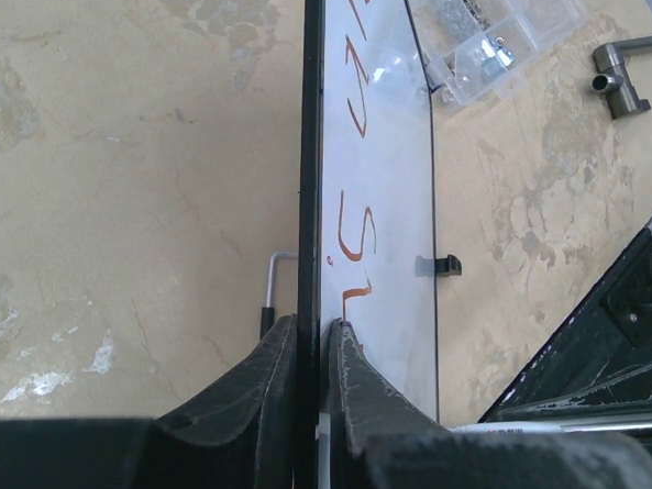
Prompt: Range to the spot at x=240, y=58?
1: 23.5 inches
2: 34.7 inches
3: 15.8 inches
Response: 3: 15.8 inches

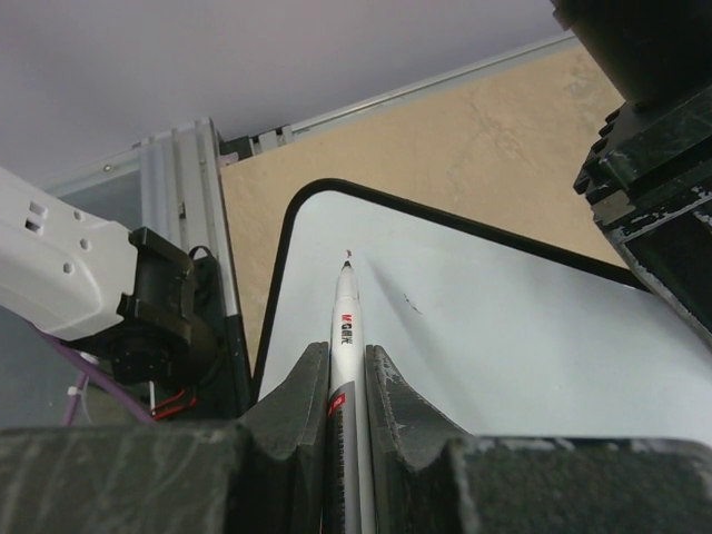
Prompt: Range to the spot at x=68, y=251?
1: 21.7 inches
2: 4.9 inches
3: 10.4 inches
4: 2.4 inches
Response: 3: 10.4 inches

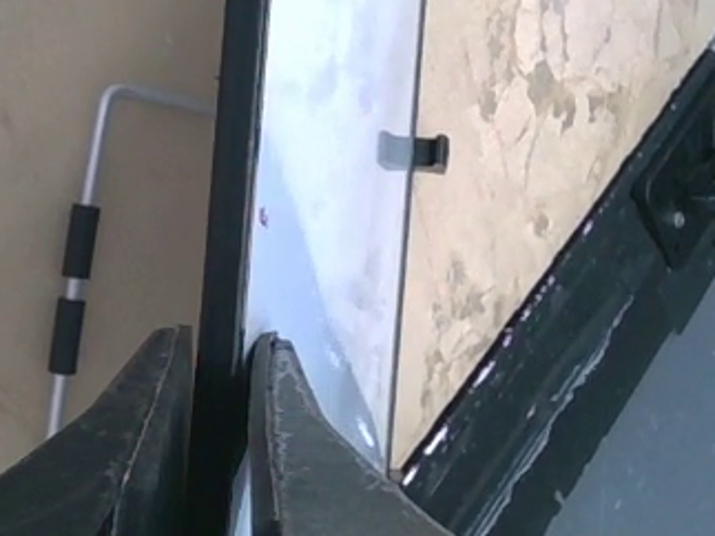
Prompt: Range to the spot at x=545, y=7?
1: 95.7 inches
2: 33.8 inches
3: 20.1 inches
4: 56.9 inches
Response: 3: 20.1 inches

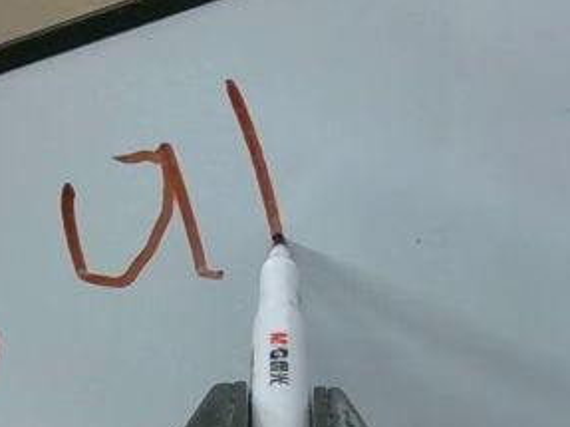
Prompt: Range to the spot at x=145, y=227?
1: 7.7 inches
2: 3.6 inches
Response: 1: 7.7 inches

